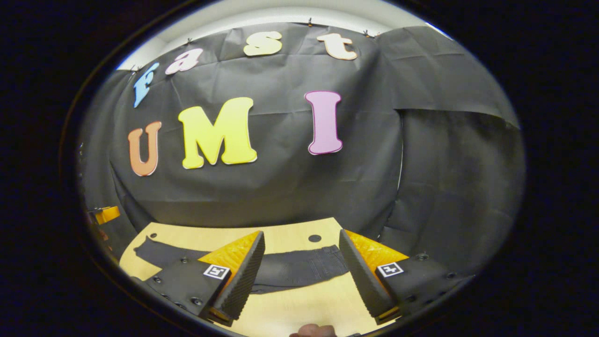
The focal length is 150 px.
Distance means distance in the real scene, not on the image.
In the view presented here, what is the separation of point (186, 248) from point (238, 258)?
64.0 centimetres

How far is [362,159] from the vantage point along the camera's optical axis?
65.9 cm

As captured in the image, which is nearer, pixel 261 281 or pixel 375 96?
pixel 261 281

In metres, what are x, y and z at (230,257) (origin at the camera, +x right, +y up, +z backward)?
(-0.053, -0.073, -0.087)

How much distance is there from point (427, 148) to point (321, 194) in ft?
1.929

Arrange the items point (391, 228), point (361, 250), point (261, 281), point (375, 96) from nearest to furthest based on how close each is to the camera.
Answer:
point (361, 250), point (261, 281), point (375, 96), point (391, 228)

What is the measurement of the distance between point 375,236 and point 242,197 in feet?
2.688

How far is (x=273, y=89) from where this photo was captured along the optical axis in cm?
53.2

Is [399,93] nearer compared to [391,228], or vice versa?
[399,93]

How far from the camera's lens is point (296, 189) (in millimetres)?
641

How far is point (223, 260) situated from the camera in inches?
3.15

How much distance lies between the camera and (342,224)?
28.56 inches

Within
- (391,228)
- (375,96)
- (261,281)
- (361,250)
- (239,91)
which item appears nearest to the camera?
(361,250)

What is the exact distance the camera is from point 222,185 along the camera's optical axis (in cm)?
57.0

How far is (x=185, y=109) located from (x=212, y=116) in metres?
0.162

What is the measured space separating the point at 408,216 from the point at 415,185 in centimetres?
20.1

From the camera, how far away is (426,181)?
535 mm

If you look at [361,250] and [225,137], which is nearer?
[361,250]

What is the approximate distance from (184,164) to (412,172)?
3.559ft

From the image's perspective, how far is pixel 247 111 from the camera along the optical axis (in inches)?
20.94

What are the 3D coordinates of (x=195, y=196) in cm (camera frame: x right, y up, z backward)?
(-48.7, -12.6, -55.9)

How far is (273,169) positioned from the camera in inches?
23.27

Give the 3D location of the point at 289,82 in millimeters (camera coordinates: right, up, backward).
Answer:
(-46, 442, -537)
